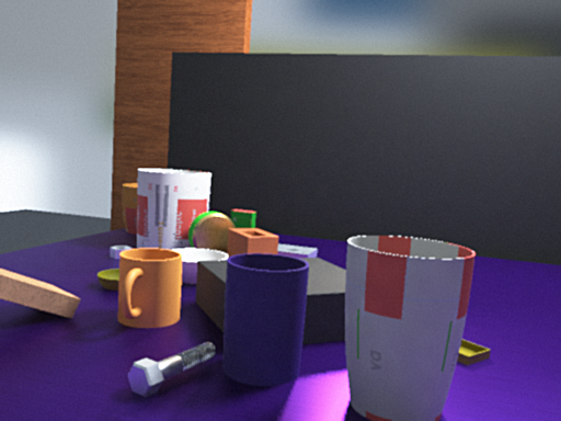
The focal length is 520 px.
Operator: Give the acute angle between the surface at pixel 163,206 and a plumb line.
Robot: Approximately 1 degree.
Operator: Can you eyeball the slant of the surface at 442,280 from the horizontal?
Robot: Approximately 89 degrees.
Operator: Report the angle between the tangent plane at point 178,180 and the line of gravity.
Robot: Approximately 1 degree.
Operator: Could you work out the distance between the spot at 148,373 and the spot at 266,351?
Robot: Approximately 100 millimeters.
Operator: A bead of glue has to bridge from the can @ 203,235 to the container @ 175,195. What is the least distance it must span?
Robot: Approximately 14 millimeters.
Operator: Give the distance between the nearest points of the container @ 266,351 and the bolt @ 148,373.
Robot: Approximately 8 millimeters.
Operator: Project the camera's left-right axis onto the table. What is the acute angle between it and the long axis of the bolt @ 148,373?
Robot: Approximately 57 degrees.
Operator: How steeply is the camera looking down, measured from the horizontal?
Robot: Approximately 6 degrees.
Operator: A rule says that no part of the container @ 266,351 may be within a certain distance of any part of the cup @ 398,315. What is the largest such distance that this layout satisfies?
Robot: Approximately 40 millimeters.
